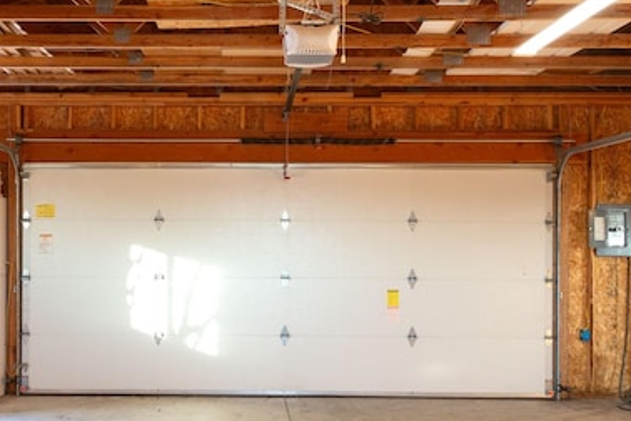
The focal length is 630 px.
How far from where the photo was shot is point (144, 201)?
6.33 m

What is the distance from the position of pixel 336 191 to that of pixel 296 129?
2.55 feet

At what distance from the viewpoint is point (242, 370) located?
6344mm

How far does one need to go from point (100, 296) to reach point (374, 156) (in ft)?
10.4

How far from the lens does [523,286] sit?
22.2 ft

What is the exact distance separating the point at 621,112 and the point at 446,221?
7.17 ft

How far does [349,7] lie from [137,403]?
4.09 metres

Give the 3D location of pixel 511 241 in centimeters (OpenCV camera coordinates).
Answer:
(198, 33, 679)

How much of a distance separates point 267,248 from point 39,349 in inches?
102

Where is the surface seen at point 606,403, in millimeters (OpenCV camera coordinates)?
(2835, 1912, 6545)

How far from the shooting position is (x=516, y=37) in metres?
5.16

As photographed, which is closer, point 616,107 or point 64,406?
point 64,406

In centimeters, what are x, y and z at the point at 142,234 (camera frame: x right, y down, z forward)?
(-178, 25, 631)

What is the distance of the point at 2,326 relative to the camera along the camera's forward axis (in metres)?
5.98

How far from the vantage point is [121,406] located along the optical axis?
5.73 meters

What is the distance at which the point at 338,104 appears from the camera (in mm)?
6707

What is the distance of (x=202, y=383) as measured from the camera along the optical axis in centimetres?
627

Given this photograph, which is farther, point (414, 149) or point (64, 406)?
point (414, 149)

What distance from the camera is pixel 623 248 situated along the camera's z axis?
6853 mm

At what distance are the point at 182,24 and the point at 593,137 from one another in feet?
15.4

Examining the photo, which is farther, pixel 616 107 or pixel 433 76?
pixel 616 107
